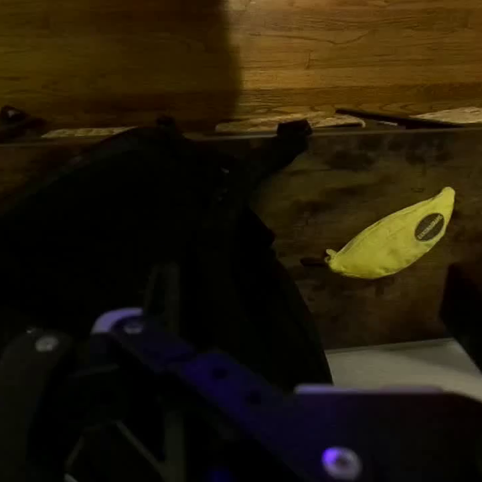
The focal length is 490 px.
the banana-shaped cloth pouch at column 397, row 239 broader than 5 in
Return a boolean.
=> False
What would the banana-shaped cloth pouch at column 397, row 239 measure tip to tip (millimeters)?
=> 186 mm
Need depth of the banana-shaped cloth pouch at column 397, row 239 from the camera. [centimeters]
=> 71.1 cm
